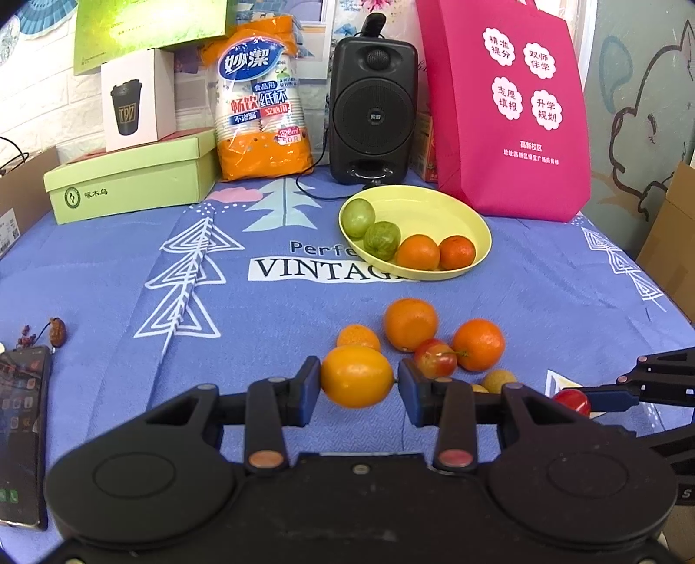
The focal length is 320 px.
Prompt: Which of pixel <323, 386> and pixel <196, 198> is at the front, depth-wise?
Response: That's pixel <323, 386>.

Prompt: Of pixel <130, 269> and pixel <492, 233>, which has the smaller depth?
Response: Pixel <130, 269> is closest.

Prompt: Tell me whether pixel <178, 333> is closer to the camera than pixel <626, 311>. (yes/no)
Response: Yes.

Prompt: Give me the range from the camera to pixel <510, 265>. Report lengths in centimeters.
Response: The camera is 36.1 cm from pixel <510, 265>.

